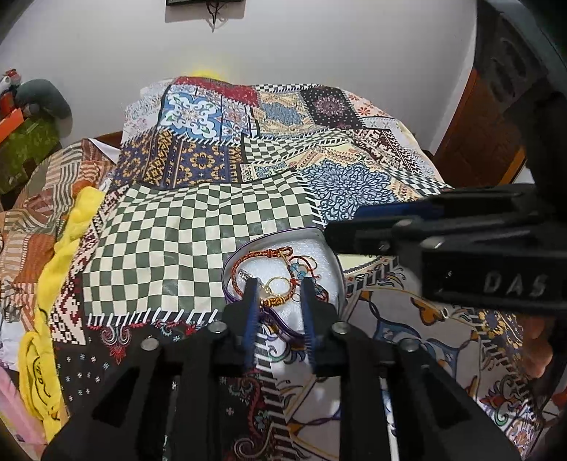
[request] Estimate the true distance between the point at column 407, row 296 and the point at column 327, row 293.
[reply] About 2.8 inches.
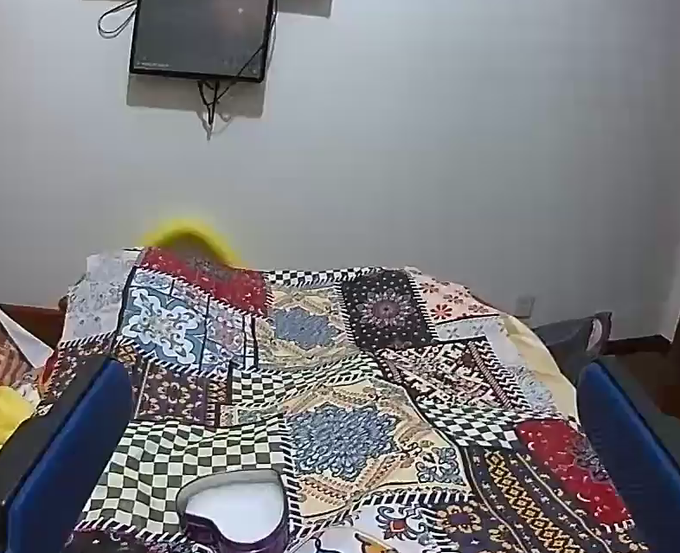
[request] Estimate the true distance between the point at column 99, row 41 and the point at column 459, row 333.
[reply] About 50.4 inches.
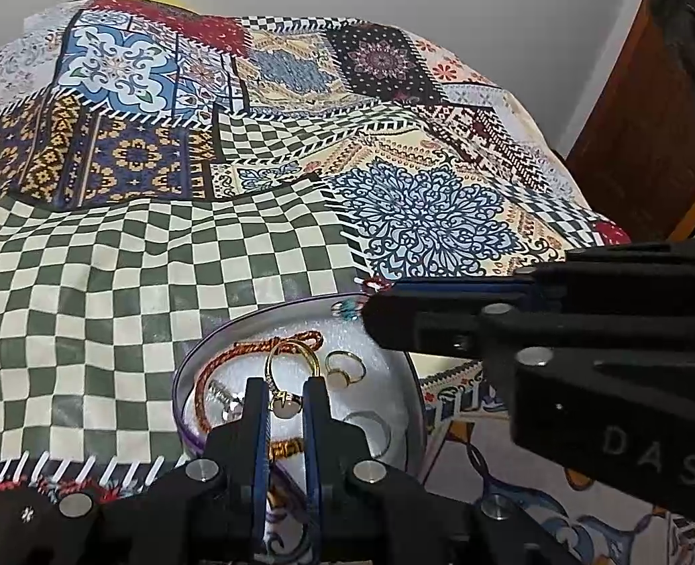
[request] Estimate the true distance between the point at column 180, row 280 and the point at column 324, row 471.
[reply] About 5.8 inches.
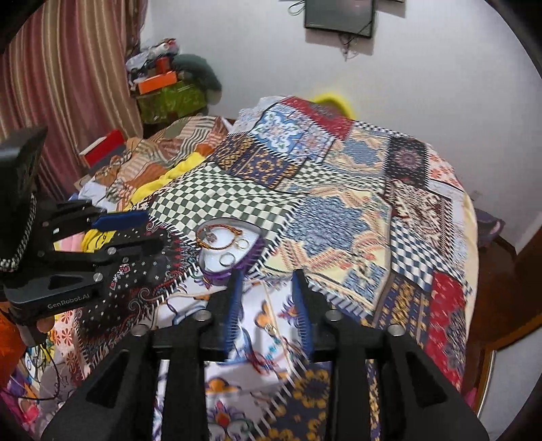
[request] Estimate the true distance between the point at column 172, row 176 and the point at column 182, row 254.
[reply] About 11.2 inches.
